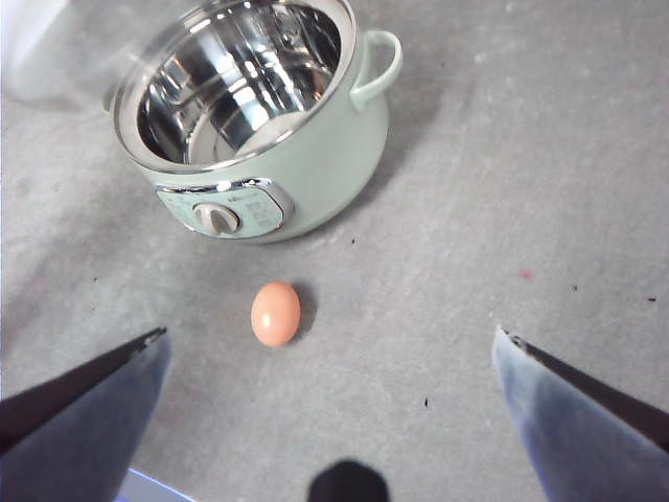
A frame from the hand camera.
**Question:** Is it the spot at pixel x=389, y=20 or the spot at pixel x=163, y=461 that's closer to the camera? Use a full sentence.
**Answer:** From the camera's viewpoint, the closer of the spot at pixel x=389, y=20 and the spot at pixel x=163, y=461 is the spot at pixel x=163, y=461.

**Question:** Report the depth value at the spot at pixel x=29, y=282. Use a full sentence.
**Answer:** The camera is separated from the spot at pixel x=29, y=282 by 0.557 m.

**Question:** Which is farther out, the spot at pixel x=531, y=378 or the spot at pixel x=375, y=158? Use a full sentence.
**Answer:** Looking at the spot at pixel x=531, y=378 and the spot at pixel x=375, y=158, the one further back is the spot at pixel x=375, y=158.

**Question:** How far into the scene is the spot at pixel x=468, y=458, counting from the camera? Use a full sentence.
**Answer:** The spot at pixel x=468, y=458 is at a depth of 0.340 m.

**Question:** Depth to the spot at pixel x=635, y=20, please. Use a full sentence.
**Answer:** Along the camera's viewing axis, the spot at pixel x=635, y=20 is 0.479 m out.

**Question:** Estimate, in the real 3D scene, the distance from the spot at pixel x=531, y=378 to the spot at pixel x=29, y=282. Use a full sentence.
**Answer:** distance from the spot at pixel x=531, y=378 to the spot at pixel x=29, y=282 is roughly 0.606 m

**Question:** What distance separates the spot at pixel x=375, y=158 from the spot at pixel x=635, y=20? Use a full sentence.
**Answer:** Taking depth into account, the spot at pixel x=375, y=158 and the spot at pixel x=635, y=20 are 0.305 m apart.

